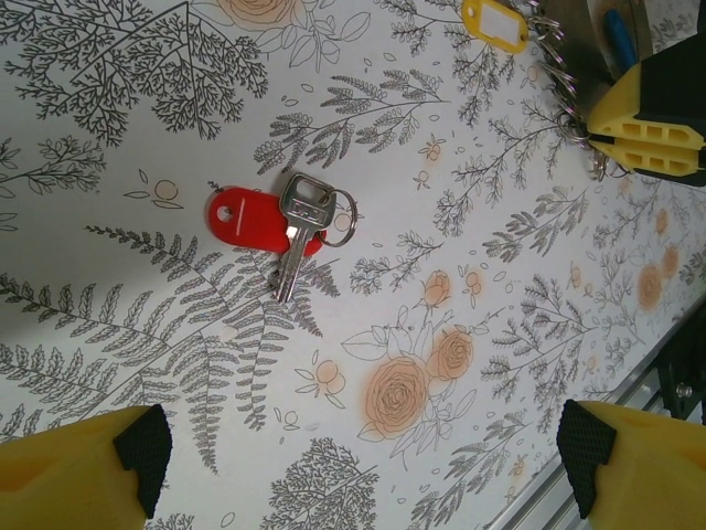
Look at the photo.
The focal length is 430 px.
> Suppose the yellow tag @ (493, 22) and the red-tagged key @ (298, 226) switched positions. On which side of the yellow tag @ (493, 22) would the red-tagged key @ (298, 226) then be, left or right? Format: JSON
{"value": "right"}
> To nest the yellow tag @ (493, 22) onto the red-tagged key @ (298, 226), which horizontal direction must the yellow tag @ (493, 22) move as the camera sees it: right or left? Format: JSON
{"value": "left"}
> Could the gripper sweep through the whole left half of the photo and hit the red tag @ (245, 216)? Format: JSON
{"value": "yes"}
